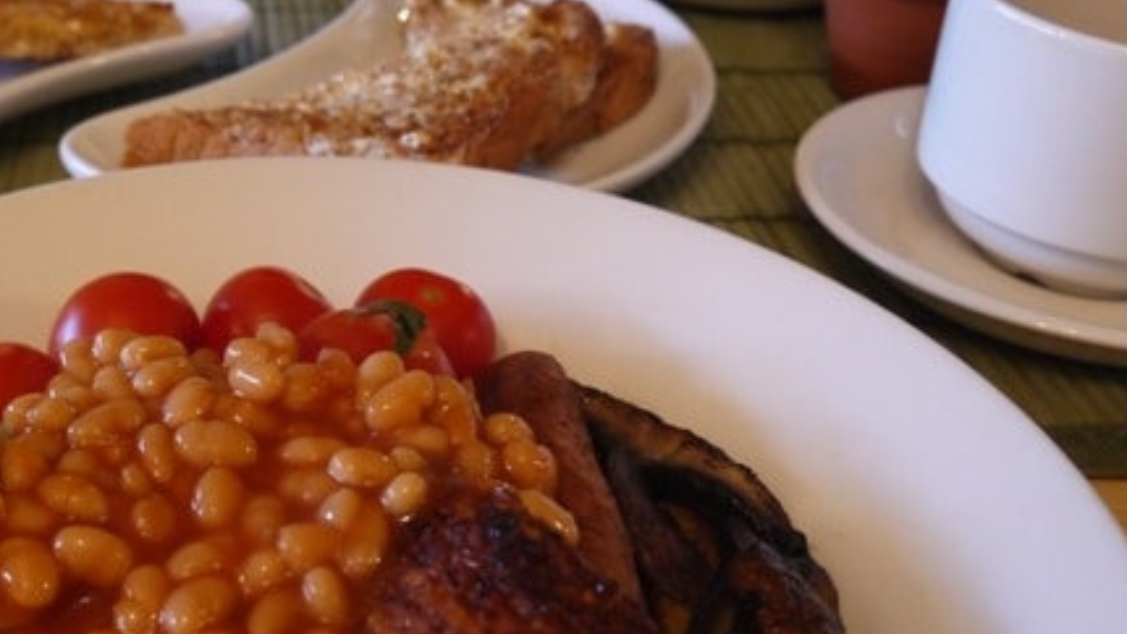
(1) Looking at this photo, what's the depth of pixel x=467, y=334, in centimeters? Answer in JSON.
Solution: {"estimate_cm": 49.1}
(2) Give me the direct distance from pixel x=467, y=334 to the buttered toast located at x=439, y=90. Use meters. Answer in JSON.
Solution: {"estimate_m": 0.121}
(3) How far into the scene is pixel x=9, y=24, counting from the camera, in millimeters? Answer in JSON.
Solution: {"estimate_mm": 647}
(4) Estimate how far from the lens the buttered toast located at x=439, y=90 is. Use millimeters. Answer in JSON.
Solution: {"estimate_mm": 588}
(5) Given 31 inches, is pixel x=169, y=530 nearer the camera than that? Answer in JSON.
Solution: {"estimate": true}
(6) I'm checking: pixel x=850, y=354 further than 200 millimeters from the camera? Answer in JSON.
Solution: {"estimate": true}
